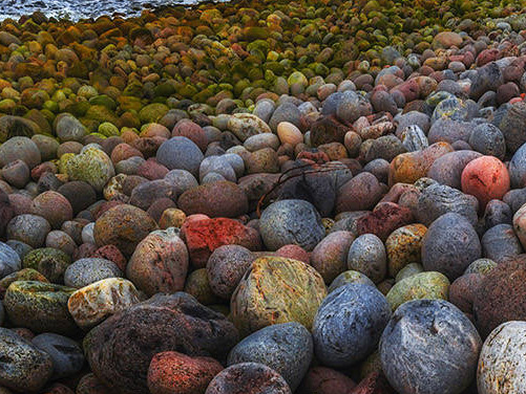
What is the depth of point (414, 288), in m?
2.86
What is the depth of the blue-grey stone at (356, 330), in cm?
262.7
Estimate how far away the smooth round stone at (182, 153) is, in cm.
467.6
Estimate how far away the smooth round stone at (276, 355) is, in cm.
258.6
